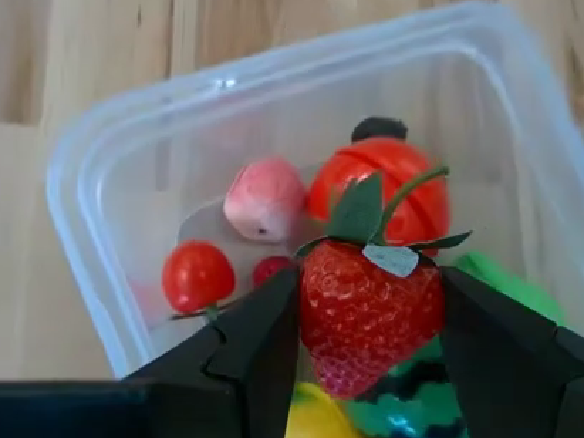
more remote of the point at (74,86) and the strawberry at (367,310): The point at (74,86).
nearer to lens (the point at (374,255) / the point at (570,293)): The point at (374,255).
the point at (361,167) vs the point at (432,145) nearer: The point at (361,167).
